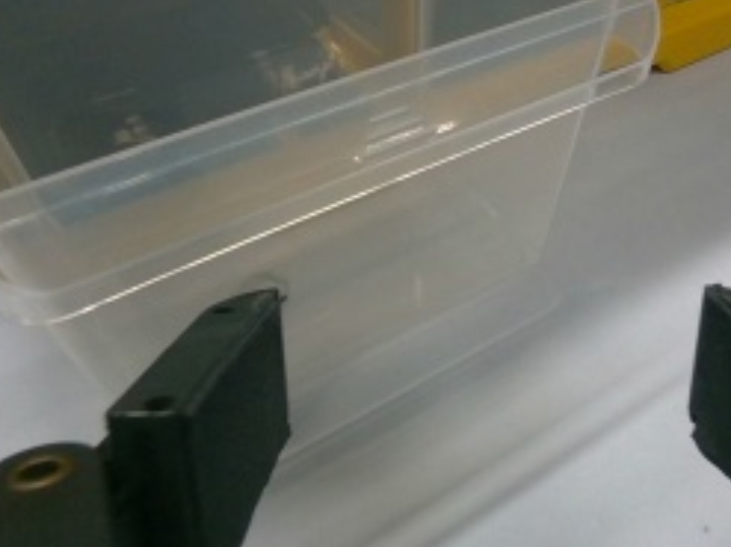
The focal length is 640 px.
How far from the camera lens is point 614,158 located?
0.24m

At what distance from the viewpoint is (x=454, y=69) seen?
0.329 feet

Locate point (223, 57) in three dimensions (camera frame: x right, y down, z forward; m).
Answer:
(-0.038, -0.059, 0.182)

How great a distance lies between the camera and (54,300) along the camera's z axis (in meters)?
0.09

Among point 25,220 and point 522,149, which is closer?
point 25,220

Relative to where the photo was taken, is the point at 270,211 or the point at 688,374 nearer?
the point at 270,211

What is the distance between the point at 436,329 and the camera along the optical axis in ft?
0.63

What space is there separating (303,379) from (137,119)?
84mm

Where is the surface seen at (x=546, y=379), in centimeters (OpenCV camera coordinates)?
(5.2, 3.1, 17.9)

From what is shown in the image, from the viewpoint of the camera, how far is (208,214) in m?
0.09

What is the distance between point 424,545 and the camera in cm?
15.2

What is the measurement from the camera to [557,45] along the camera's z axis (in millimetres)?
106

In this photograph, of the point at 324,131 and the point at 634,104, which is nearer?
the point at 324,131

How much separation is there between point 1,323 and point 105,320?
11.2 centimetres

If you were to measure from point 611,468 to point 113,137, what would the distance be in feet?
0.52

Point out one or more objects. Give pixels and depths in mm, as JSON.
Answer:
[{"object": "drawer", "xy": [258, 152], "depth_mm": 93}]

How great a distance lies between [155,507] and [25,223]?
3.9 cm

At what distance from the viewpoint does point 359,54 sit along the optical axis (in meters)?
0.20
